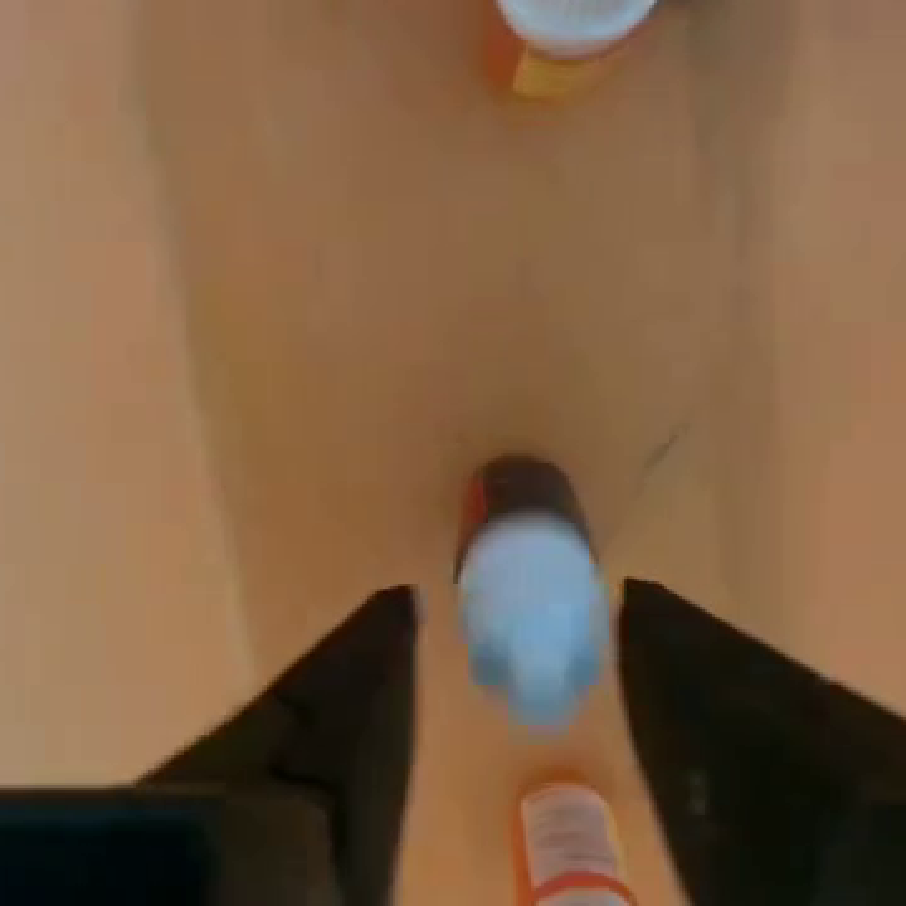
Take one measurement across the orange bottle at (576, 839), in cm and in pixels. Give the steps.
Actual size ~ 1.6 cm
Edge pixels: (517, 839), (617, 839)
Size in pixels = 617 - 517 = 100 px
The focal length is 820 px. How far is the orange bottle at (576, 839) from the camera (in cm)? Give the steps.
Depth = focal length * actual size / size in pixels = 820 * 1.6 / 100 = 13.1 cm
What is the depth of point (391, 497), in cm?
12.7
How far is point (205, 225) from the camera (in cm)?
11.6
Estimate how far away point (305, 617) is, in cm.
13.3
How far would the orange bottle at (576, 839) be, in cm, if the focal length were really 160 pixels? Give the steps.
Depth = focal length * actual size / size in pixels = 160 * 1.6 / 100 = 2.6 cm
